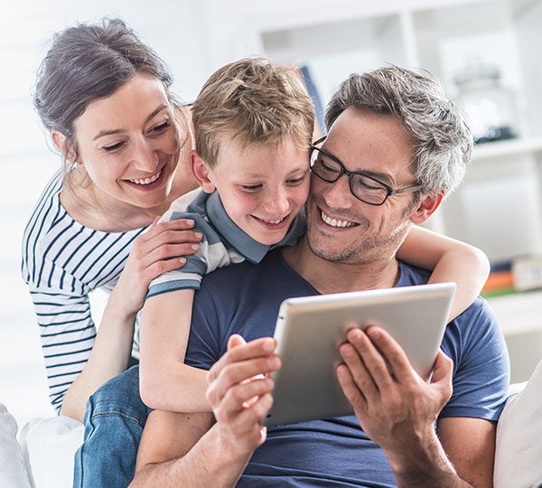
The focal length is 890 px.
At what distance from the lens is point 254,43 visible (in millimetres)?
3451

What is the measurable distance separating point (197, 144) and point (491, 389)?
75cm

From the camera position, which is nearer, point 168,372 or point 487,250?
point 168,372

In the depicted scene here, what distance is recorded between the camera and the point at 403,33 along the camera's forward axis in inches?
137

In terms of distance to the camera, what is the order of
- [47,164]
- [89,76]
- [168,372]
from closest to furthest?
[168,372]
[89,76]
[47,164]

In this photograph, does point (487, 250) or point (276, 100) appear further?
point (487, 250)

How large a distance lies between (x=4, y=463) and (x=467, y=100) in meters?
2.48

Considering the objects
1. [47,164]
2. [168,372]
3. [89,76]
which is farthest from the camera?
[47,164]

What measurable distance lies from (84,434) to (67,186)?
67cm

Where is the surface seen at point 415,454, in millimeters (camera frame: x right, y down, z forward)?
(238, 347, 1476)

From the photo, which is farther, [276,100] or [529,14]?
[529,14]

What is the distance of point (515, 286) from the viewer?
3502mm

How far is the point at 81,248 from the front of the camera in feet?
7.03

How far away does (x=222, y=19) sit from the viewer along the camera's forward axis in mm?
3438

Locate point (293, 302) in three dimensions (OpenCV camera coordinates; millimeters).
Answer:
(31, 82, 1259)

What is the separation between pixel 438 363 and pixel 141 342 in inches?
21.0

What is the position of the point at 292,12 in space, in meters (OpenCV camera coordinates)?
(0.08, -0.90, 3.46)

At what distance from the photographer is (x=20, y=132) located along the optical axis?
3402 mm

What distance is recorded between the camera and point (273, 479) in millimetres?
1617

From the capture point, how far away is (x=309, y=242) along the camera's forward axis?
176 centimetres

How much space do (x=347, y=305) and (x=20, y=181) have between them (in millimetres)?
2376

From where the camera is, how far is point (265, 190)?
1.60 metres

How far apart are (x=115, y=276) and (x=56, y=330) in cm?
19
